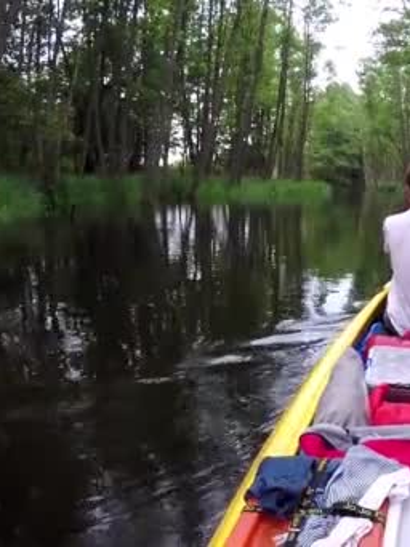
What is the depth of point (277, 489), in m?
2.701
